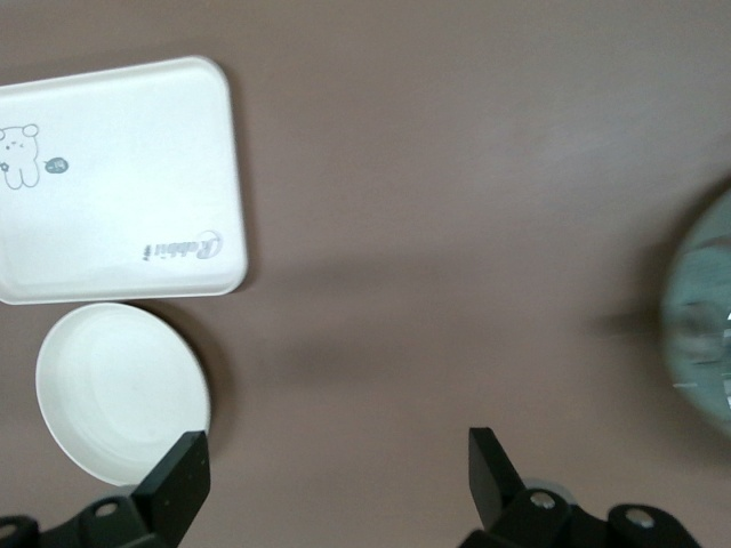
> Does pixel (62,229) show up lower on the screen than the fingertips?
No
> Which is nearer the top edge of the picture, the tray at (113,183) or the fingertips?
The tray at (113,183)
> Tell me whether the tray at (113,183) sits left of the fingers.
Yes
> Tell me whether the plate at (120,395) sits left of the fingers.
Yes
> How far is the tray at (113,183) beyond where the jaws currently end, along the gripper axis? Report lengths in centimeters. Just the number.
28.6
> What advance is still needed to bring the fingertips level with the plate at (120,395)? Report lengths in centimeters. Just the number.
30.3
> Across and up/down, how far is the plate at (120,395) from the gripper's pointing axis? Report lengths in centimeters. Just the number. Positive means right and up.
-25.5, -10.5
